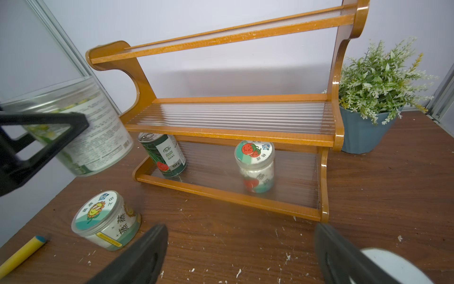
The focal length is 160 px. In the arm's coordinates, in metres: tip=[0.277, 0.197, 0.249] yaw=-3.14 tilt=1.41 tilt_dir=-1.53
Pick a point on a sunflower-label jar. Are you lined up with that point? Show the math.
Sunflower-label jar: at (105, 221)
Spot straight below the gripper: below the picture
Gap right in the picture: about -0.277 m
Gap up in the picture: about 0.107 m
Picture right, in the arm's axes = (cos(yaw), sin(yaw)) = (cos(-3.14), sin(-3.14)) = (-1.000, -0.002)
Picture up, in the arm's axes = (-sin(yaw), cos(yaw)) = (0.002, -1.000)
Move = gap right * picture right + gap up * picture up = -0.277 * (-1.000, -0.002) + 0.107 * (0.002, -1.000) = (0.277, -0.106) m
Target = tip + move = (0.277, 0.197) + (0.277, -0.106) = (0.554, 0.091) m
Distance to move = sqrt(0.277^2 + (-0.106)^2) = 0.297 m
Lined up (within 0.02 m)? 0.297 >= 0.02, so no
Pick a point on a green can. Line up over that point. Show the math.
Green can: at (163, 157)
Spot straight below the gripper: below the picture
Gap right in the picture: about -0.211 m
Gap up in the picture: about 0.251 m
Picture right, in the arm's axes = (cos(yaw), sin(yaw)) = (cos(-3.14), sin(-3.14)) = (-1.000, -0.002)
Picture up, in the arm's axes = (-sin(yaw), cos(yaw)) = (0.002, -1.000)
Move = gap right * picture right + gap up * picture up = -0.211 * (-1.000, -0.002) + 0.251 * (0.002, -1.000) = (0.212, -0.251) m
Target = tip + move = (0.277, 0.197) + (0.212, -0.251) = (0.489, -0.054) m
Distance to move = sqrt(0.212^2 + (-0.251)^2) = 0.329 m
Already lined up (within 0.02 m)? 0.329 >= 0.02, so no
